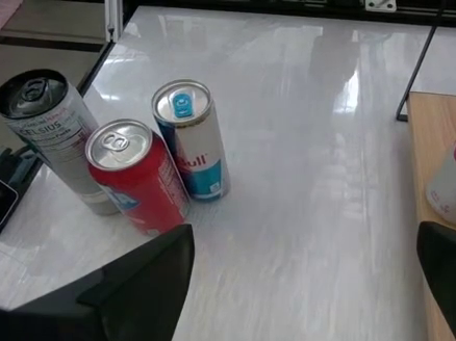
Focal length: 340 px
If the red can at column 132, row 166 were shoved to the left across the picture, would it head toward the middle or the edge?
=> the edge
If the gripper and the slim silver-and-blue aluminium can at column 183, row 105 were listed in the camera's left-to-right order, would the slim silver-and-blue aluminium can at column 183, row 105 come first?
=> yes
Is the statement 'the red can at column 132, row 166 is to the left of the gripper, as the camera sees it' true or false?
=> true
